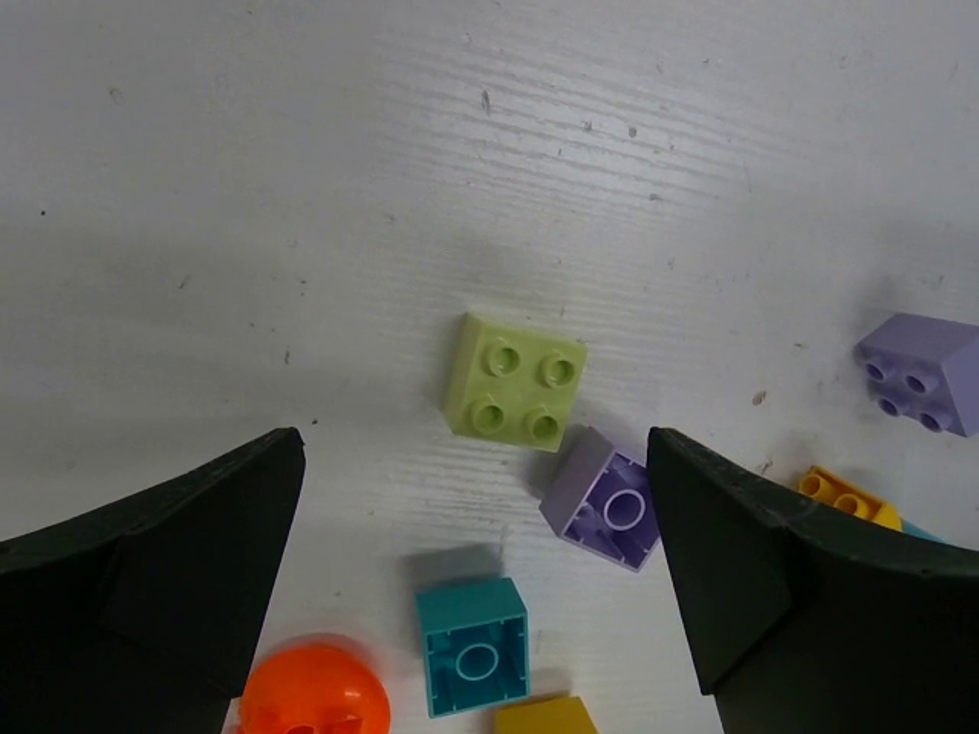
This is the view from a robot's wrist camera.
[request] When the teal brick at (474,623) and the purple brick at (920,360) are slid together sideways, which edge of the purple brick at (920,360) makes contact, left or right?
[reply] left
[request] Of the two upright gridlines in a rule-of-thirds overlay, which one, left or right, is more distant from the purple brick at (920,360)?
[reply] left
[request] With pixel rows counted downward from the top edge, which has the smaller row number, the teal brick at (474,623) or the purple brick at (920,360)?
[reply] the purple brick
